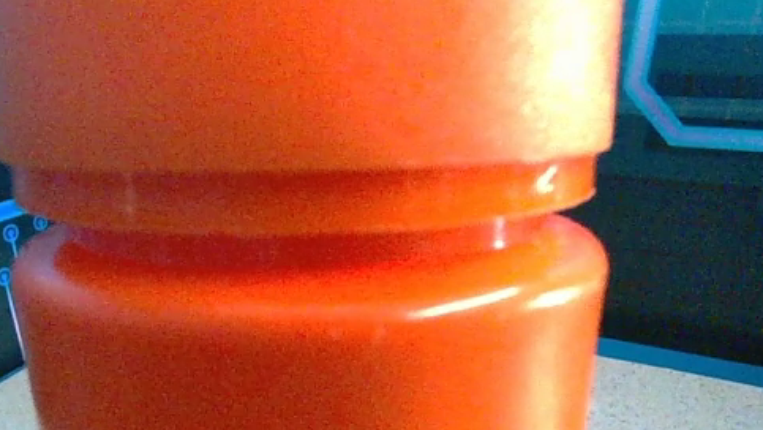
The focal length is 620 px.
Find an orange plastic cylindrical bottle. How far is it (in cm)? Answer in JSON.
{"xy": [304, 136], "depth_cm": 4.1}
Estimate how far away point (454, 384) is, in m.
0.04
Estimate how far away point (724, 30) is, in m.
0.51
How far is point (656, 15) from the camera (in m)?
0.53
